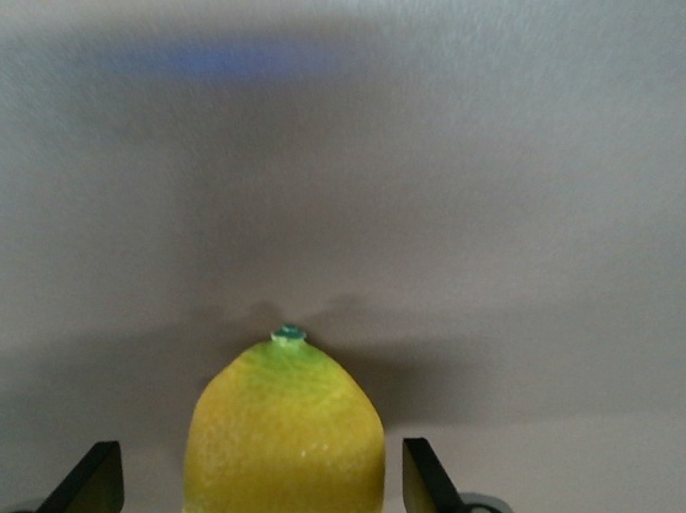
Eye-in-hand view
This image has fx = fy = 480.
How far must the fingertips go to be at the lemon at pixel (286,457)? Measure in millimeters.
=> Approximately 45 mm.
